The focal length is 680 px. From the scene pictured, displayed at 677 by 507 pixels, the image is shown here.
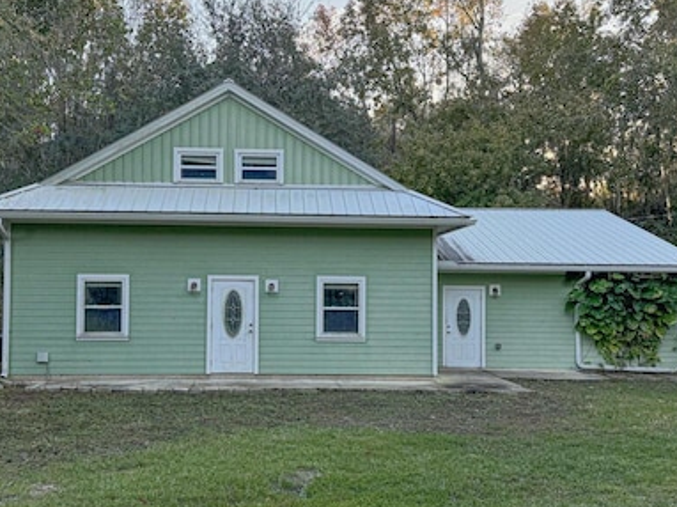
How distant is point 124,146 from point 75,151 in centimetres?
1053

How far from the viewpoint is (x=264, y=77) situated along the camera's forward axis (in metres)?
23.1

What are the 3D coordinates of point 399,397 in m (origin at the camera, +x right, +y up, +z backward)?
(0.91, -2.17, -10.23)

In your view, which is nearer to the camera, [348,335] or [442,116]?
[348,335]

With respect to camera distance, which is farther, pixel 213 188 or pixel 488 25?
pixel 488 25

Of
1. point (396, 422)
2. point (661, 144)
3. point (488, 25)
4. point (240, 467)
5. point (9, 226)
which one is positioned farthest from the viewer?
point (488, 25)

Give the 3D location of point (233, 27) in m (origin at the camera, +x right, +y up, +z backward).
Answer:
(-3.67, 7.80, -23.68)

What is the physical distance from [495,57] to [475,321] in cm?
1982

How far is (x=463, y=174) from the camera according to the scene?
24459mm

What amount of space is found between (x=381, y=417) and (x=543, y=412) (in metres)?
2.28

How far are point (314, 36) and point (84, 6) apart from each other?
17831 millimetres

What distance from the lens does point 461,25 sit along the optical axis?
101 ft

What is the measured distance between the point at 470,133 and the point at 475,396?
16376 millimetres

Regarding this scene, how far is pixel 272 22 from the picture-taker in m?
23.7

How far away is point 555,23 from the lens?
2834 centimetres

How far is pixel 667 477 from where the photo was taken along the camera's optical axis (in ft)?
19.9

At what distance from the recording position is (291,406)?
9.18 meters

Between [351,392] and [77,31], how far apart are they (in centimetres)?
889

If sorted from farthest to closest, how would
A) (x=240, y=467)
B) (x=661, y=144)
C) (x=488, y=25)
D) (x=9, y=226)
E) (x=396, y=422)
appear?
(x=488, y=25) > (x=661, y=144) > (x=9, y=226) > (x=396, y=422) > (x=240, y=467)

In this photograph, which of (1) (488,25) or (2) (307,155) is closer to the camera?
(2) (307,155)

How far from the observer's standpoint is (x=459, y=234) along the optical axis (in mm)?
15205

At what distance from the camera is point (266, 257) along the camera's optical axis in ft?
39.3

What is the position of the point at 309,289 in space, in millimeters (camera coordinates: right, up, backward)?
(-525, -648, -12014)
